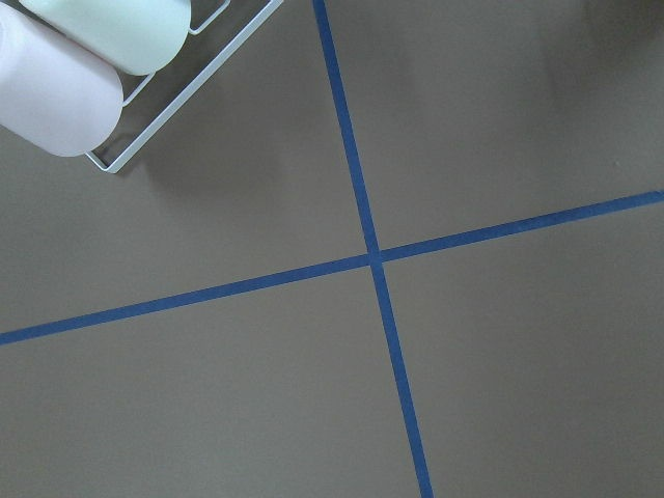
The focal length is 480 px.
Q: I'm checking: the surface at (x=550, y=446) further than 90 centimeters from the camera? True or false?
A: False
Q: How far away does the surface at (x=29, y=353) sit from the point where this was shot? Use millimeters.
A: Depth: 417 millimeters.
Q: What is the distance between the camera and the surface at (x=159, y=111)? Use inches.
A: Maybe 15.9 inches.
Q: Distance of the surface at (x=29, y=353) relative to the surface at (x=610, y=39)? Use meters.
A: roughly 0.549 meters
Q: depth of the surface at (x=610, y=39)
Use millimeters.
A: The depth is 383 millimeters.
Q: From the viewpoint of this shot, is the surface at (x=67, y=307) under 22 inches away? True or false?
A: True
